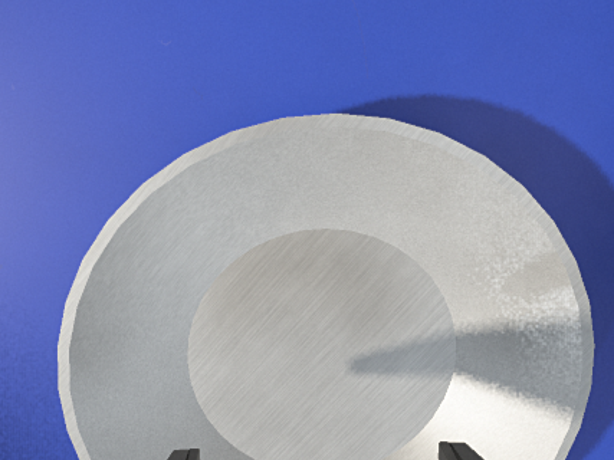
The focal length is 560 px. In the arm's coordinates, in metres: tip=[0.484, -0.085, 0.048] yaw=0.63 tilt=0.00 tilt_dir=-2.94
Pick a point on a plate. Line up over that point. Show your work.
Plate: pixel (325, 329)
Spot straight below the gripper: (310, 381)
Gap right in the picture ≈ 0.005 m
Gap up in the picture ≈ 0.017 m
Picture right, in the arm's axes = (cos(yaw), sin(yaw)) = (cos(0.63), sin(0.63)) = (0.808, 0.589)
Picture up, in the arm's axes = (-sin(yaw), cos(yaw)) = (-0.589, 0.808)
Move = gap right × picture right + gap up × picture up = 0.005 × (0.808, 0.589) + 0.017 × (-0.589, 0.808) = (-0.006, 0.017) m
Goal = tip + move = (0.484, -0.085) + (-0.006, 0.017) = (0.478, -0.068) m
Distance to move = √((-0.006)² + 0.017²) = 0.018 m
Lined up to begin with (within 0.02 m)? 0.018 < 0.02, so yes
